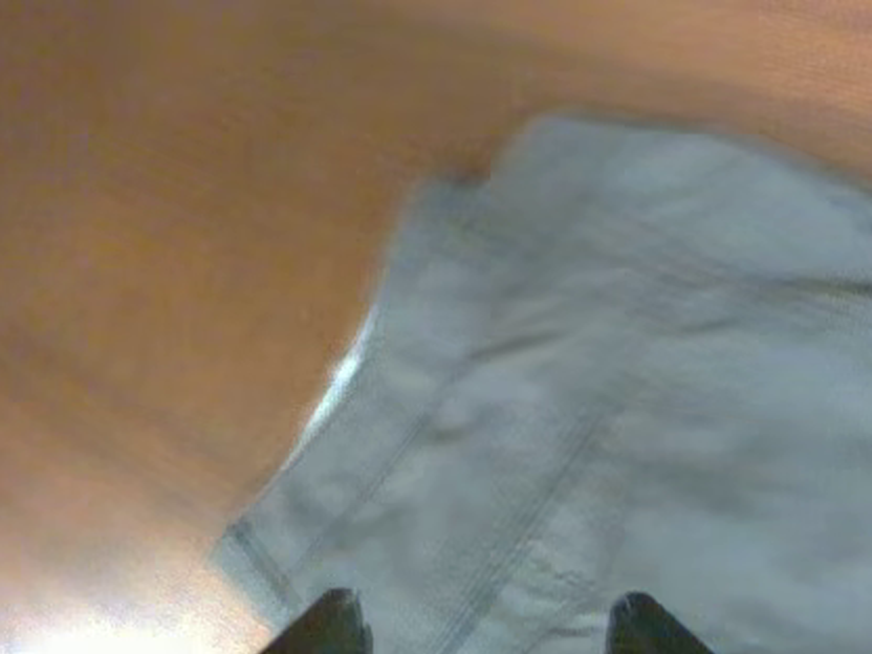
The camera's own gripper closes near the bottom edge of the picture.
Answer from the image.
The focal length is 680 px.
### In 3D, how far are the fingertips from the grey cloth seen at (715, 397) in millimetres? Return JSON.
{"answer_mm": 183}

